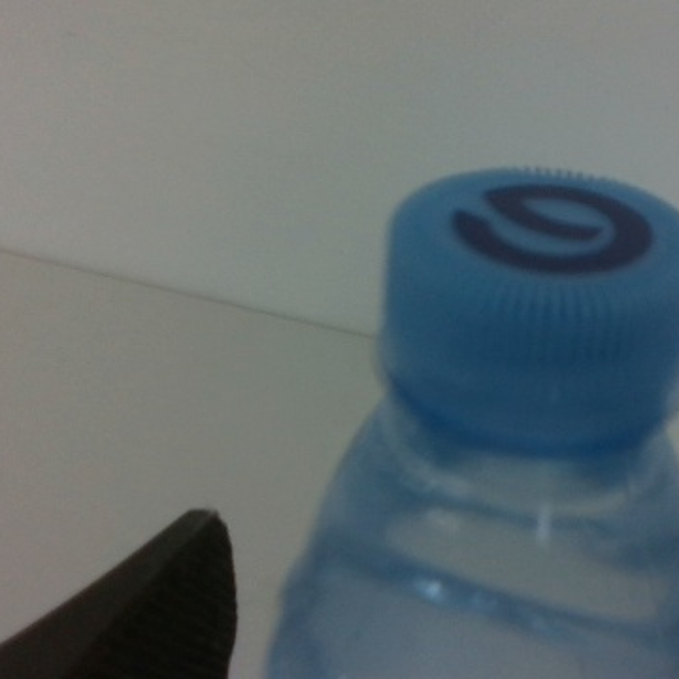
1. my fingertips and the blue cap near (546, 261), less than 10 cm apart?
No.
